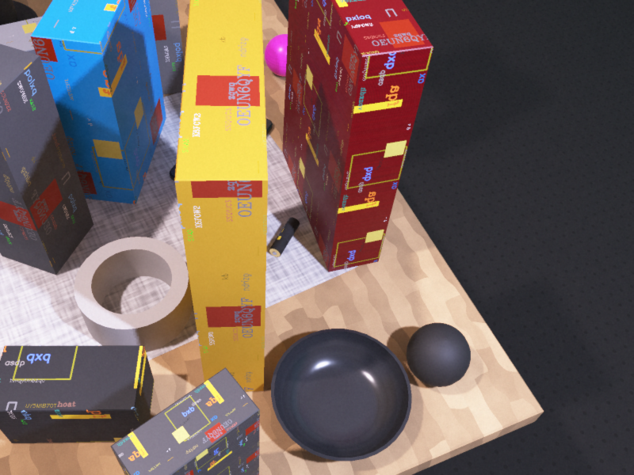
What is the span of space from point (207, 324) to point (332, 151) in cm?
20.3

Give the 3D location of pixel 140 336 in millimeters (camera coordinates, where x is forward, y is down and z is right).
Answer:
(599, 93, -166)

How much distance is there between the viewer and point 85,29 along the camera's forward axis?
57.6 centimetres

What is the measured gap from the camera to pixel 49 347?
0.54 meters

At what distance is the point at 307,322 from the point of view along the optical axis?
0.66 meters

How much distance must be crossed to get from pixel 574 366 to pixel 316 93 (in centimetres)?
134.0

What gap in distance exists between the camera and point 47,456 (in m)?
0.56

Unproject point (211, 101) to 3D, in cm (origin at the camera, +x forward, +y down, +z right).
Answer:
(41.4, -8.8, -6.8)

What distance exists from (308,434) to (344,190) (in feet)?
0.74

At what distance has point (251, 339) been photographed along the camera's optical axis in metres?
0.53

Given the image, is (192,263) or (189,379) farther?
(189,379)

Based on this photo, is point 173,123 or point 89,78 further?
point 173,123

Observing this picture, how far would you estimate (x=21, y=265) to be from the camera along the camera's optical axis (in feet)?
2.21

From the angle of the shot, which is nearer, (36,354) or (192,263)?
(192,263)

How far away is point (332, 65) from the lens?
548 mm

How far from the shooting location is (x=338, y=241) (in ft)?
2.15

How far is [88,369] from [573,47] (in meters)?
2.52
